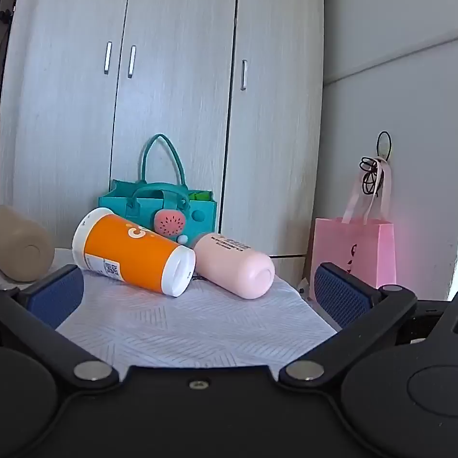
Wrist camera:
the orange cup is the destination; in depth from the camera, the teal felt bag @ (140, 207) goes closer
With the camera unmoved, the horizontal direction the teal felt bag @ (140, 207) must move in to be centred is right.
